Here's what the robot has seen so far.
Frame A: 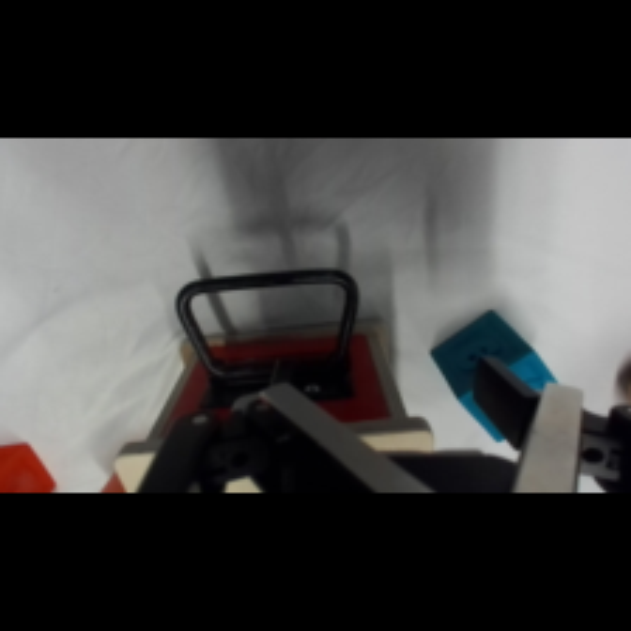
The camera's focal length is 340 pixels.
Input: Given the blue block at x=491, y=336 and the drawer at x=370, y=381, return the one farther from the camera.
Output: the blue block
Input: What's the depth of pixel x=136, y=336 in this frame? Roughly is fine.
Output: 246 mm
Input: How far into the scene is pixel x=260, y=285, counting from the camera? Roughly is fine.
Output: 185 mm
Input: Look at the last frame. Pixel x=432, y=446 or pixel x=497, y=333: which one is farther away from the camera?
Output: pixel x=497, y=333
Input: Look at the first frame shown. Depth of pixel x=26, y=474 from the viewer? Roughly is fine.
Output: 284 mm
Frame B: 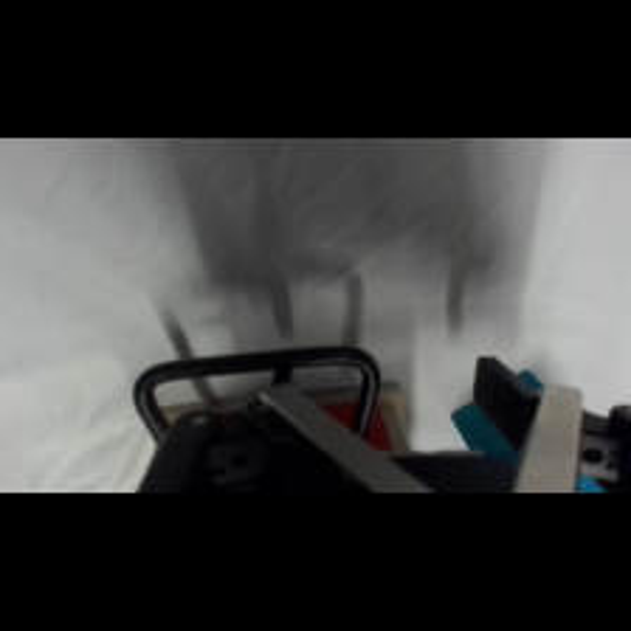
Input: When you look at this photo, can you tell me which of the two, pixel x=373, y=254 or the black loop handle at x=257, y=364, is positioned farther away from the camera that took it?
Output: pixel x=373, y=254
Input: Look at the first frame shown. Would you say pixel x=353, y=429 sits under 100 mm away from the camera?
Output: no
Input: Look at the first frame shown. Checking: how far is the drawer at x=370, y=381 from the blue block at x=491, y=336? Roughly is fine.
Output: 101 mm
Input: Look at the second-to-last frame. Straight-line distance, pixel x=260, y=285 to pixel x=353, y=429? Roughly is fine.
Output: 88 mm
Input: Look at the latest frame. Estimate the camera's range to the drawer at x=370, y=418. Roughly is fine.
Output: 148 mm
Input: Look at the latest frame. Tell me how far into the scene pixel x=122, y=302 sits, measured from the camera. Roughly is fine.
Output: 164 mm
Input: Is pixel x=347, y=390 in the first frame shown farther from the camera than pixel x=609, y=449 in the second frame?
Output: yes
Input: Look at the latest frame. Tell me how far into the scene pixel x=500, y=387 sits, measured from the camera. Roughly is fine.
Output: 125 mm
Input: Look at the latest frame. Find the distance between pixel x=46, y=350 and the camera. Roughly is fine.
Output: 173 mm
